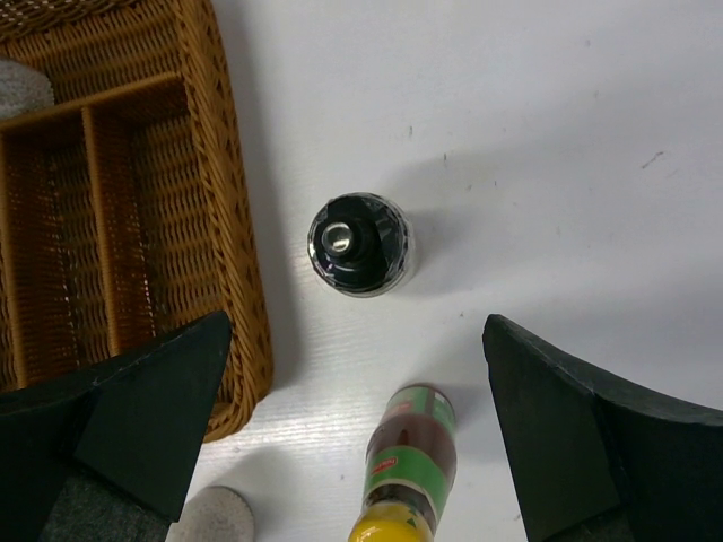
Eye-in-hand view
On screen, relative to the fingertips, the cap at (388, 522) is lower.
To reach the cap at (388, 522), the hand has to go right.
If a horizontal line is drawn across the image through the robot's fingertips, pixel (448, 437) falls below it.
